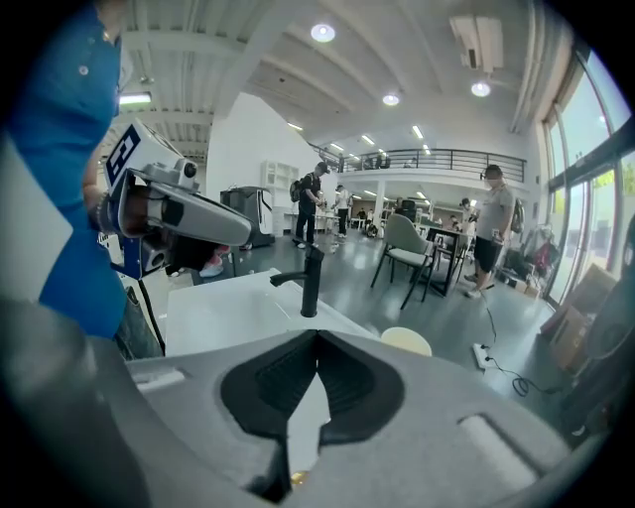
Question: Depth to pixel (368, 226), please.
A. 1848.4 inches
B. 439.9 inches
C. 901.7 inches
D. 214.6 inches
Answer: D. 214.6 inches

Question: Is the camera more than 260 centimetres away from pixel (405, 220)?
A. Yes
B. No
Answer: B. No

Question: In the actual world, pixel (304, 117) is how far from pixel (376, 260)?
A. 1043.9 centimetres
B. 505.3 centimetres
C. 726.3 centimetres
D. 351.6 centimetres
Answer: C. 726.3 centimetres

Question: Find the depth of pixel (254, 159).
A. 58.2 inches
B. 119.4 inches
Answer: B. 119.4 inches

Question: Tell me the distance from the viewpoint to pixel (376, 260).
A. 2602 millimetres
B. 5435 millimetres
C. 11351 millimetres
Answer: A. 2602 millimetres

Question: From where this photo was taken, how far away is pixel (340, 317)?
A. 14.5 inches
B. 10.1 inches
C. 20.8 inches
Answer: A. 14.5 inches

